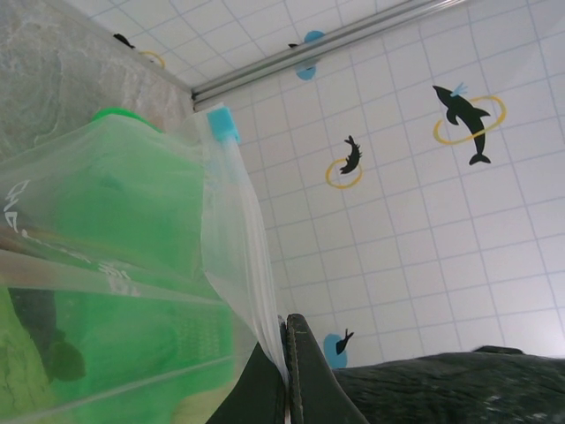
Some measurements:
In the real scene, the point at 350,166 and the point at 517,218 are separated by 0.340 meters, point to point.
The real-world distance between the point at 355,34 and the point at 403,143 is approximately 0.257 meters.
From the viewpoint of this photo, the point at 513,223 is 0.661 meters away.
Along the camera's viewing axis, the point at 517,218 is 0.659 meters out.
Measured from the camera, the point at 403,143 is 0.729 meters away.
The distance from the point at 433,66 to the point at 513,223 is 0.353 meters.
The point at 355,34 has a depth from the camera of 0.741 meters.
